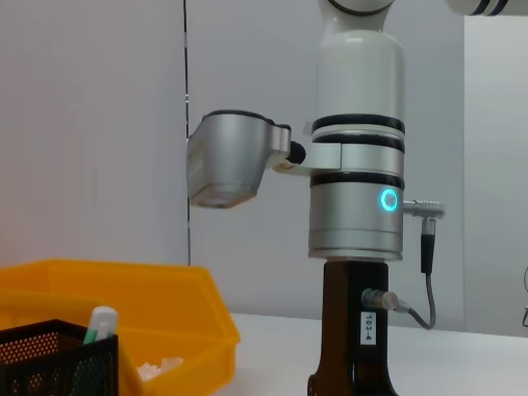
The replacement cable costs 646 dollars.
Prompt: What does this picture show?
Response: A white and silver robot arm with a black gripper reaches down over a white surface, with a yellow-orange bin and a black mesh basket to its left.

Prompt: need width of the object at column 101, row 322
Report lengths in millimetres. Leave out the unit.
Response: 16

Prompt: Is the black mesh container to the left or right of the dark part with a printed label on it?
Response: Left

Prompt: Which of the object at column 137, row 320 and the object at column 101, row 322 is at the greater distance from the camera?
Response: object at column 137, row 320

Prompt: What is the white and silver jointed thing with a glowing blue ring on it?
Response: It is a robot arm.

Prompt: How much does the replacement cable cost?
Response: 646 dollars

